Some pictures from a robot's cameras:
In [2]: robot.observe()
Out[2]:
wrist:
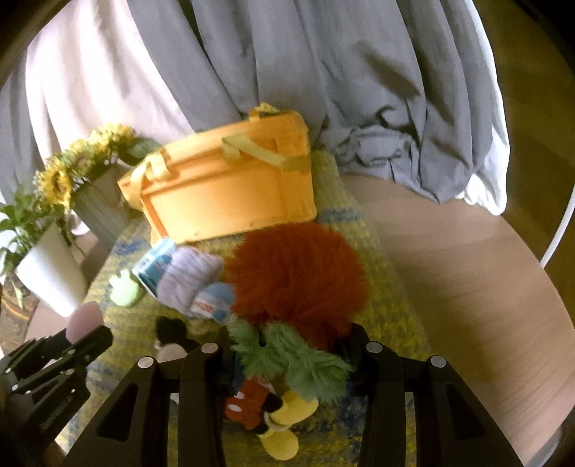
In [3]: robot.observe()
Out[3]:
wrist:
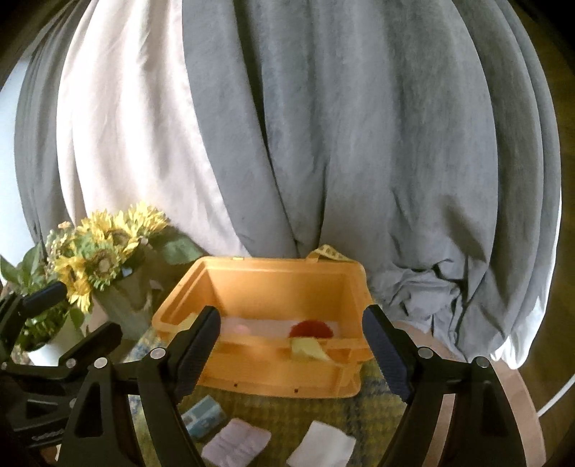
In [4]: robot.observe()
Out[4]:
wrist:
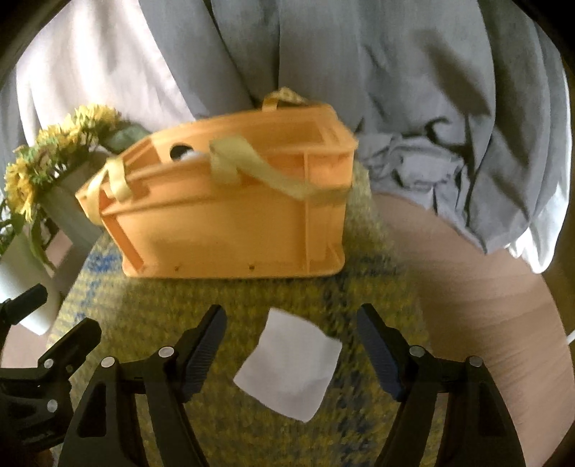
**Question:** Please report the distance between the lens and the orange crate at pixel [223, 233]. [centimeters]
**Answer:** 20.3 cm.

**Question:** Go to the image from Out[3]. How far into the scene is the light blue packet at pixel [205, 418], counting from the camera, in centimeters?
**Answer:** 20.0 cm.

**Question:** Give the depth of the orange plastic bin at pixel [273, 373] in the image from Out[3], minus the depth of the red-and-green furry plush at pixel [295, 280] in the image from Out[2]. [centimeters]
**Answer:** 18.2 cm.

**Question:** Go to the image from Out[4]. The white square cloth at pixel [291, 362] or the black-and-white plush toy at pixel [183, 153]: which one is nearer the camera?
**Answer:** The white square cloth.

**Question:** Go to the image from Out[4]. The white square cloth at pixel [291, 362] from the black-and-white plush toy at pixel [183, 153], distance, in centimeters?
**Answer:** 25.2 cm.

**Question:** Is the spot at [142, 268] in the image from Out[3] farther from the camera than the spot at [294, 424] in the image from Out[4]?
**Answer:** Yes.

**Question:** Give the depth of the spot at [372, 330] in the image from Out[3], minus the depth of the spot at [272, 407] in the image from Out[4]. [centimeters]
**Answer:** -4.3 cm.

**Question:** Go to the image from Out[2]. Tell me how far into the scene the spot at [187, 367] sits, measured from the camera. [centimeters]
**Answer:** 6.1 cm.

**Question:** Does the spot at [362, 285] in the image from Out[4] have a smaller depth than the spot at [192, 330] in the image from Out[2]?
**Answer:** No.

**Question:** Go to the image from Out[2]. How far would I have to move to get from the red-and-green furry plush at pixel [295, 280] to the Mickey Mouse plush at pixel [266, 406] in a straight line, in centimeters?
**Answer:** 10.9 cm.

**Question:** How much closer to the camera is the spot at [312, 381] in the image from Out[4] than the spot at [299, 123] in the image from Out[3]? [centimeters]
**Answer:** 14.8 cm.

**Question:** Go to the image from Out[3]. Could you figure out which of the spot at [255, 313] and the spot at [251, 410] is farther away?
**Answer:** The spot at [255, 313].

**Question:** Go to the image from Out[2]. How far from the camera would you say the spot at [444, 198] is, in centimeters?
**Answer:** 33.3 cm.

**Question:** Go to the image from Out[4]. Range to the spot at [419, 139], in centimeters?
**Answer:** 30.6 cm.

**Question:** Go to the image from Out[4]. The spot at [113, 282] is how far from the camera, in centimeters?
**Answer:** 24.1 cm.

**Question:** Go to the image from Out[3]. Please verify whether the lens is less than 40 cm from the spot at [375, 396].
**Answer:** Yes.

